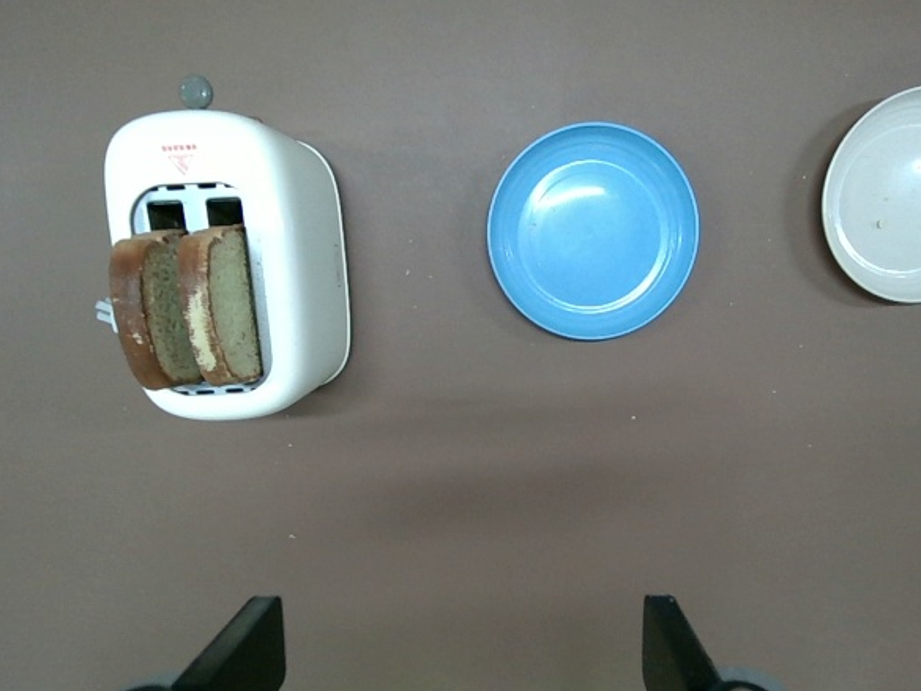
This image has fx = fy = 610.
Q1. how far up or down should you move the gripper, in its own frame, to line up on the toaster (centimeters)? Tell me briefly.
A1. Should be 12 cm up.

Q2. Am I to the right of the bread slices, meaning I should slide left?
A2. yes

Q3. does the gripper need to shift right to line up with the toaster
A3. no

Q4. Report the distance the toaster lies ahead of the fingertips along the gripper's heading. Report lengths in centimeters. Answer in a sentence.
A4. The toaster is 30 cm ahead.

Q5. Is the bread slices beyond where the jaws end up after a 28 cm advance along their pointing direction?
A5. no

